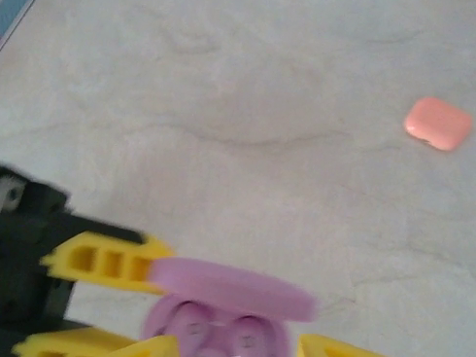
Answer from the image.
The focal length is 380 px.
which nearer the marbled table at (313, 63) vs the closed orange-pink case	the closed orange-pink case
Euclidean the closed orange-pink case at (437, 123)–the marbled table	6 in
